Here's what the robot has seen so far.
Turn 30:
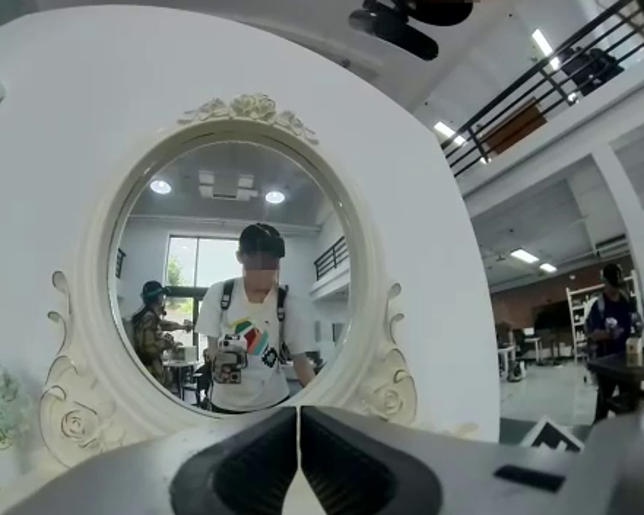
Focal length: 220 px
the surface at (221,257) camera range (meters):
0.357
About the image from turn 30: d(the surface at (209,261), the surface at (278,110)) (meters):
0.378
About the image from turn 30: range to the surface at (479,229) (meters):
2.960
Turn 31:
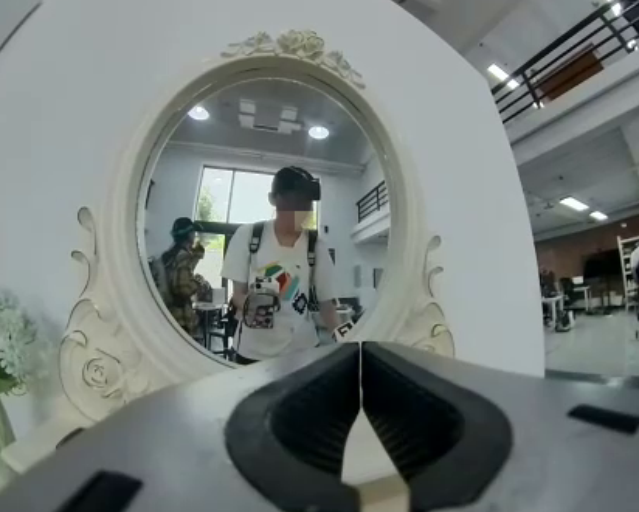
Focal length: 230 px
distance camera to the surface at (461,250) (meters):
0.472
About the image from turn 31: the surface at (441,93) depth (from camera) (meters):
0.566
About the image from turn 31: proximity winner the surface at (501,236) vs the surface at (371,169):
surface at (371,169)
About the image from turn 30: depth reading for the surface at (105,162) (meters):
0.285
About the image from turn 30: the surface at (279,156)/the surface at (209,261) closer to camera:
surface at (209,261)
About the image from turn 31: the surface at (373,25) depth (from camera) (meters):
0.523
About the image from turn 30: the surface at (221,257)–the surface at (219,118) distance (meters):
0.305
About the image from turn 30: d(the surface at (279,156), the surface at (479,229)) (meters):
3.444
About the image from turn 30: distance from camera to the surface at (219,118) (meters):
0.409
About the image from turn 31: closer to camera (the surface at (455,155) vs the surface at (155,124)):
surface at (155,124)
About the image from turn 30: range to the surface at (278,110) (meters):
0.463
